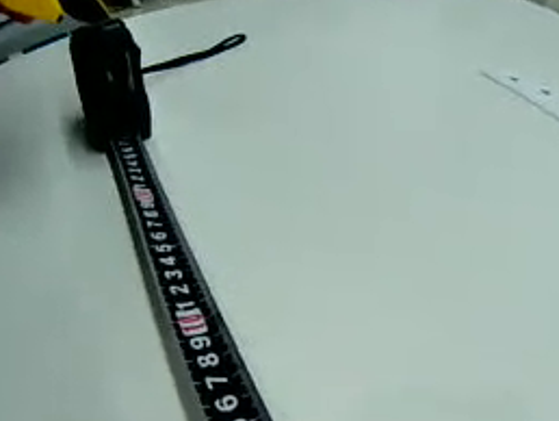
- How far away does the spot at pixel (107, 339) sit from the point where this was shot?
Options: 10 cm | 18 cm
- 18 cm
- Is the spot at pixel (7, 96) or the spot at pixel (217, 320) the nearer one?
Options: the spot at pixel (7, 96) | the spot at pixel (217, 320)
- the spot at pixel (217, 320)
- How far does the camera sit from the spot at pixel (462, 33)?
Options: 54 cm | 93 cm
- 54 cm
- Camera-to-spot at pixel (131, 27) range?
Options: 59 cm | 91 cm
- 59 cm
